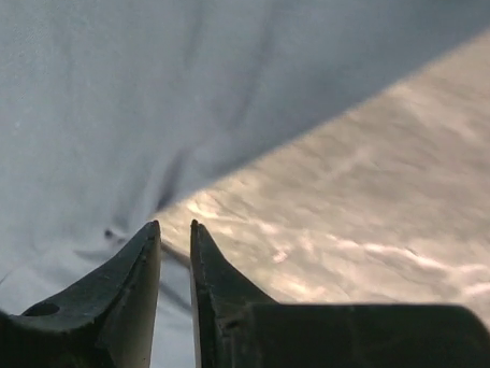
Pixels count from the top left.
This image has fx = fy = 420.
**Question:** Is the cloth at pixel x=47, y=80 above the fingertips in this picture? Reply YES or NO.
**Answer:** YES.

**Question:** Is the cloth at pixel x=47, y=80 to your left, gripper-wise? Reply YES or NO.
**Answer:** YES.

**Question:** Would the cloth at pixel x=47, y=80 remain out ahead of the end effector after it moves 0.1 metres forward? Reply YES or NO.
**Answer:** NO.

